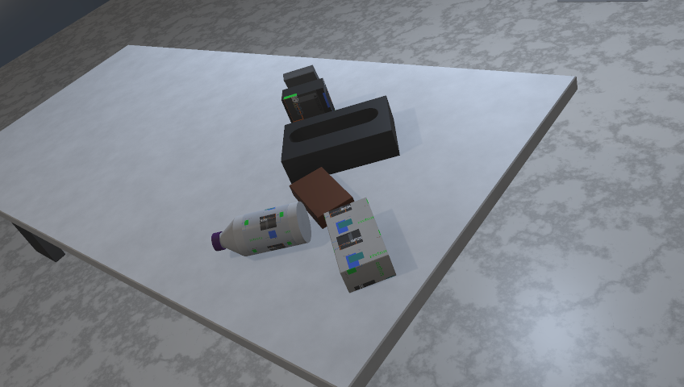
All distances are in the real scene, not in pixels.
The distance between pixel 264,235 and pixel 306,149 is 20.6 centimetres.
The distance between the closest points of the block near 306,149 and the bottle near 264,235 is 11.9 centimetres.
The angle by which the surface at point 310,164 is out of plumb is 0°.
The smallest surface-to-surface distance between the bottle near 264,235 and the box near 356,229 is 3.5 centimetres.
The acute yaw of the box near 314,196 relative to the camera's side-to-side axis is 62°.
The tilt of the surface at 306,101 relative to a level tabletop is 90°.
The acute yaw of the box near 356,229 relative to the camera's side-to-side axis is 79°.
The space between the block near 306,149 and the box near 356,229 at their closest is 14.5 centimetres.
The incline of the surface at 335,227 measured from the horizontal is 0°.
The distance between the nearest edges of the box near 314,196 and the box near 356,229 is 1.9 centimetres.
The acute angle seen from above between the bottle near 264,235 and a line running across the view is 2°.
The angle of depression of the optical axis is 36°.
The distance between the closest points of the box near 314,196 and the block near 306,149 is 0.5 centimetres.
